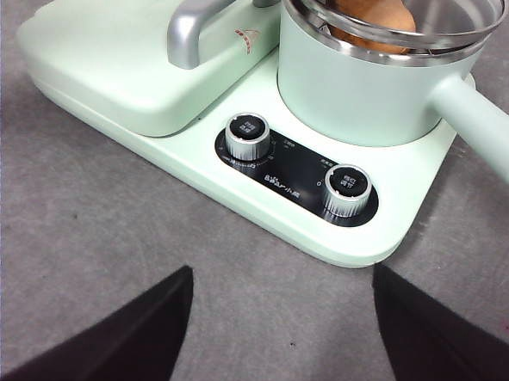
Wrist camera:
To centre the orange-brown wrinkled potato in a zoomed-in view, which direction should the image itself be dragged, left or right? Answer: left
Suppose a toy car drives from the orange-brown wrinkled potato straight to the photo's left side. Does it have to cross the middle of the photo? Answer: yes
